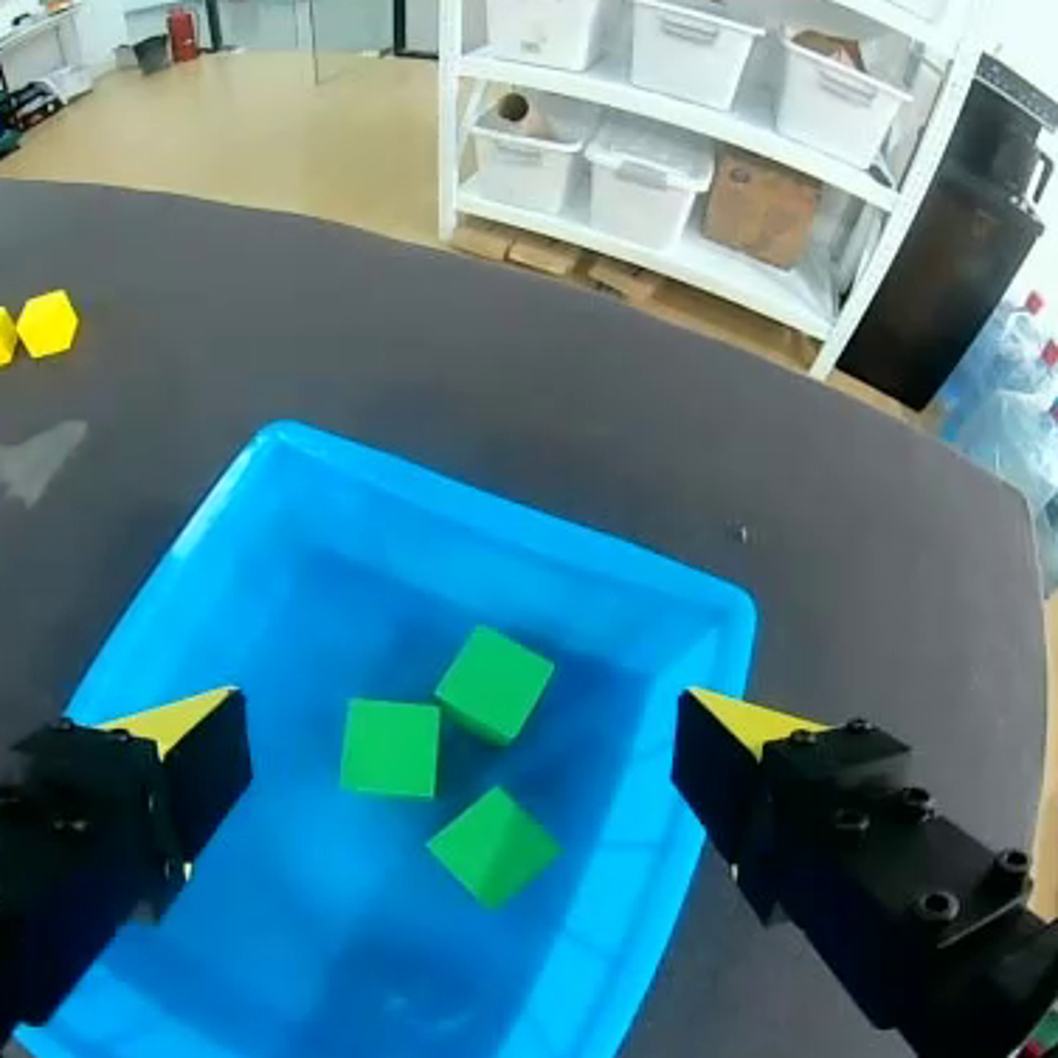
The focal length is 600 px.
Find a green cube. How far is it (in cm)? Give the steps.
Location: (493, 685)
Edge pixels: (454, 662), (531, 708)
Size in pixels = √((531 − 454)² + (708 − 662)²) = 90 px
Physical size ≈ 2.9 cm
Distance from the camera = focal length × physical size / size in pixels = 600 × 2.9 / 90 = 19.3 cm
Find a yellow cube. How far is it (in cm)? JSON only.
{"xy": [49, 319], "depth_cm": 29.7}
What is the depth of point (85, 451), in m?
0.270
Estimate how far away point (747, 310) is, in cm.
147.6
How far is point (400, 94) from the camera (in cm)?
228.3
